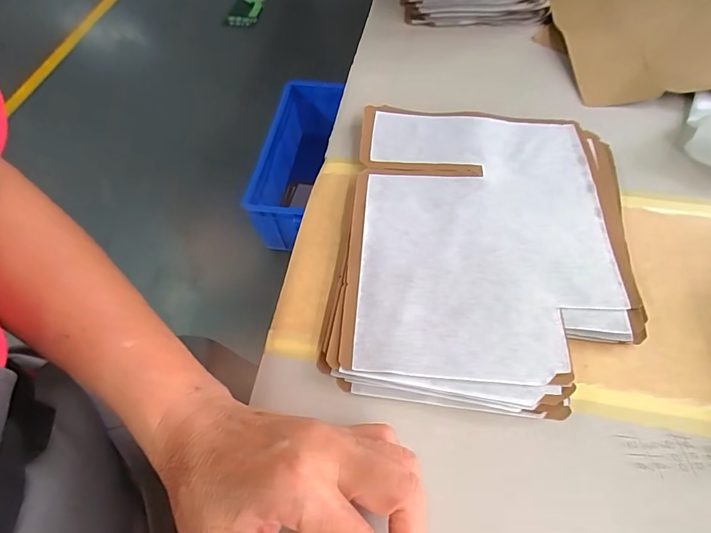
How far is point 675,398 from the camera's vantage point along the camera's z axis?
25.9cm

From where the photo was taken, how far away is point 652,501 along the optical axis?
0.231 m

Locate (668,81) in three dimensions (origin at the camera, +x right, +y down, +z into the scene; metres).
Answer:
(0.294, -0.174, 0.397)

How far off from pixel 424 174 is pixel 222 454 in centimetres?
25.5

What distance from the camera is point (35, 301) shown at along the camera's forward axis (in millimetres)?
238

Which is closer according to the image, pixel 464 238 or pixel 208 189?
pixel 464 238

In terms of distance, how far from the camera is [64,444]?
0.260 meters

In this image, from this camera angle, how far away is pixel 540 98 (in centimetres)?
42.5

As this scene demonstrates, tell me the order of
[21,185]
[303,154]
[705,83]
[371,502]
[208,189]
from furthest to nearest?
[208,189] > [303,154] > [705,83] > [21,185] > [371,502]

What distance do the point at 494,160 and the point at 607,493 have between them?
0.246 m

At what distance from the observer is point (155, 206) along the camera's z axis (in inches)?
83.44

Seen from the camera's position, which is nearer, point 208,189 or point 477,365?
point 477,365

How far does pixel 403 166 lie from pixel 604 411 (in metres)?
0.225

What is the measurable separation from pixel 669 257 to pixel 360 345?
24.0 centimetres

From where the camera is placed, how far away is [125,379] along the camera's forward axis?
0.227 m

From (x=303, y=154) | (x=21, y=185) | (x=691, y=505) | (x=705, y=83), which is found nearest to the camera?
(x=691, y=505)

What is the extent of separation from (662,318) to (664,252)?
0.187 feet

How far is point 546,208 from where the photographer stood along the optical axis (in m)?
0.325

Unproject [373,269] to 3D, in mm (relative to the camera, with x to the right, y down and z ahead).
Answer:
(13, 2, 300)

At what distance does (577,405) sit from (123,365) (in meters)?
0.264

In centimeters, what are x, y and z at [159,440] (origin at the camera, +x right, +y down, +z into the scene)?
(-9.9, 8.8, 21.4)

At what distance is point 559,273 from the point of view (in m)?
0.296

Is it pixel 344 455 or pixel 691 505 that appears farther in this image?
pixel 691 505
